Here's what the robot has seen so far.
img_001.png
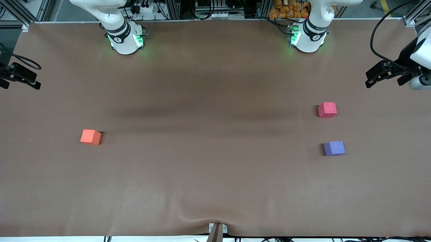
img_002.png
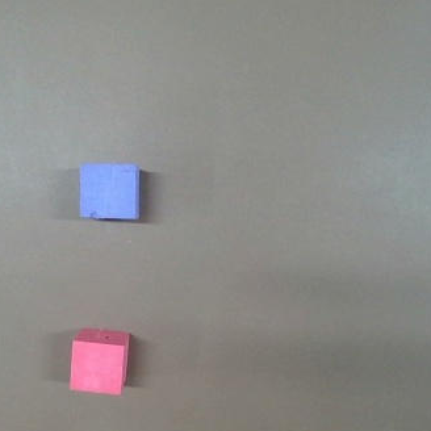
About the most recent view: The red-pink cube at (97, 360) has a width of seven centimetres.
